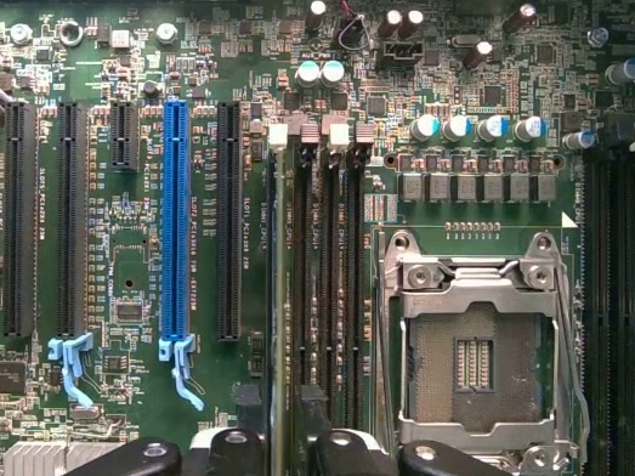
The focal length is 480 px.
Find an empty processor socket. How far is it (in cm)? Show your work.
Position in the image: (472, 363)
Edges: (472, 306), (475, 431)
Span in pixels = sqrt((475 - 472)^2 + (431 - 306)^2) = 125 px
Actual span: about 4.8 cm
Distance from the camera = focal length * actual span / span in pixels = 480 * 4.8 / 125 = 18.4 cm
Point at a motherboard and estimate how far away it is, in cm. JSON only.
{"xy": [125, 271], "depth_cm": 18.8}
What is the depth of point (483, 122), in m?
0.183
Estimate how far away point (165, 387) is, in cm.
18.7
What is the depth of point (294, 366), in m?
0.185
